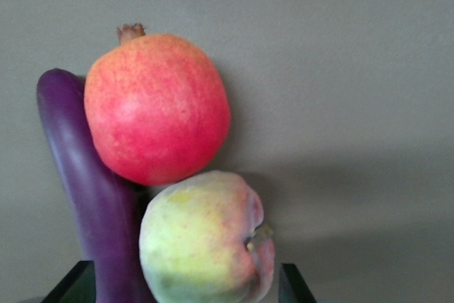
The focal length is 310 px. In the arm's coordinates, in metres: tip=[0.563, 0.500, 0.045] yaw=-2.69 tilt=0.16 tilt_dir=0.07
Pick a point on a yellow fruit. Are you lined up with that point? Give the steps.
Yellow fruit: pixel (204, 246)
Where the gripper would land: (189, 269)
Error right in the image ≈ 0.011 m
Error up in the image ≈ 0.018 m
Image right, in the arm's axes = (cos(yaw), sin(yaw)) = (cos(-2.69), sin(-2.69)) = (-0.900, -0.436)
Image up, in the arm's axes = (-sin(yaw), cos(yaw)) = (0.436, -0.900)
Move = error right * image right + error up * image up = 0.011 * (-0.900, -0.436) + 0.018 * (0.436, -0.900) = (-0.002, -0.021) m
Target = tip + move = (0.563, 0.500) + (-0.002, -0.021) = (0.561, 0.479) m
Distance to move = sqrt((-0.002)^2 + (-0.021)^2) = 0.021 m
Lined up (within 0.02 m)? 0.021 >= 0.02, so no
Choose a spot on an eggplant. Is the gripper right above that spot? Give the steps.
Eggplant: pixel (99, 212)
Where the gripper would land: (189, 269)
Error right in the image ≈ -0.052 m
Error up in the image ≈ 0.028 m
Image right, in the arm's axes = (cos(yaw), sin(yaw)) = (cos(-2.69), sin(-2.69)) = (-0.900, -0.436)
Image up, in the arm's axes = (-sin(yaw), cos(yaw)) = (0.436, -0.900)
Move = error right * image right + error up * image up = -0.052 * (-0.900, -0.436) + 0.028 * (0.436, -0.900) = (0.059, -0.003) m
Target = tip + move = (0.563, 0.500) + (0.059, -0.003) = (0.622, 0.497) m
Distance to move = sqrt(0.059^2 + (-0.003)^2) = 0.059 m
Lined up (within 0.02 m)? 0.059 >= 0.02, so no
